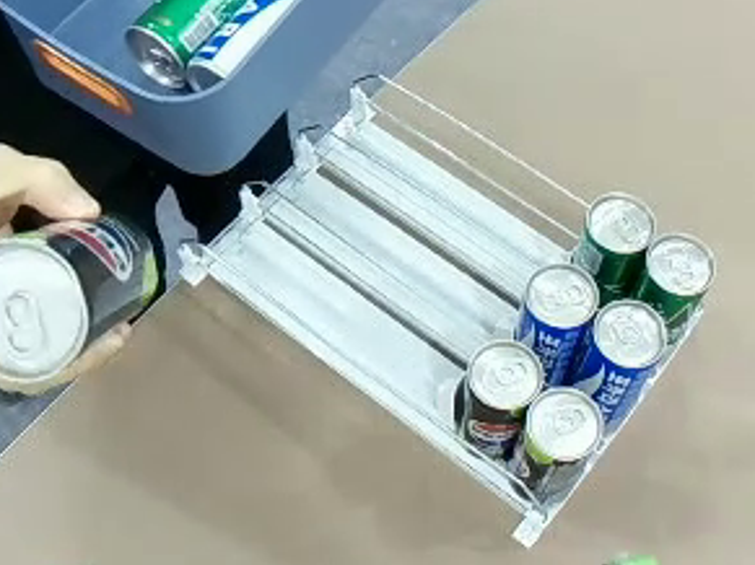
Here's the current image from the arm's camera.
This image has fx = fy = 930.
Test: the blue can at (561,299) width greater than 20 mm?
yes
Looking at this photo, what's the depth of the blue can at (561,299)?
Roughly 62.9 cm.
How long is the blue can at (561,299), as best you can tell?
7.0 cm.
